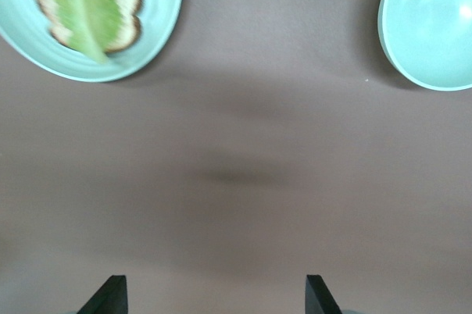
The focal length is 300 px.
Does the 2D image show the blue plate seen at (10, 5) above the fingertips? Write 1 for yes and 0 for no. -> 1.
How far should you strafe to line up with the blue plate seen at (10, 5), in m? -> Left by 0.215 m.
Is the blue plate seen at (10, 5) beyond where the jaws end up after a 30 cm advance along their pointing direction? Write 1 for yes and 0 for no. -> 0
